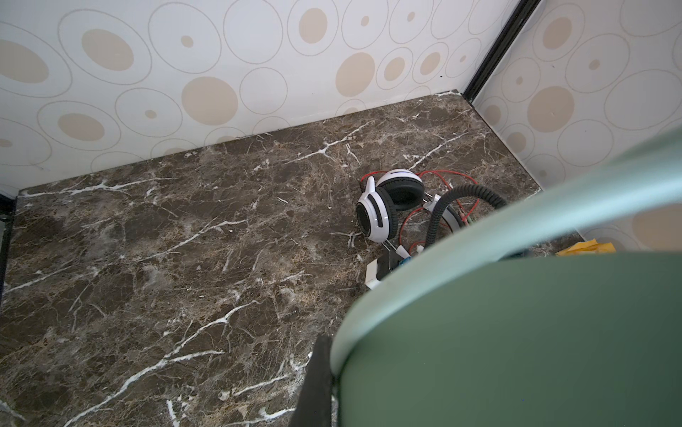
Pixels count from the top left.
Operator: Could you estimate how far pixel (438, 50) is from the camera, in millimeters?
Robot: 619 mm
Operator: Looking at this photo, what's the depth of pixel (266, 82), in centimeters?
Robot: 50.9 cm
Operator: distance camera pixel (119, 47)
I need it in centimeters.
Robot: 37.1 cm
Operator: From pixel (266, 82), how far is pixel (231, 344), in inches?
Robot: 18.8 in
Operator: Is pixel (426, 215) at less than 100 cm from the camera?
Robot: yes
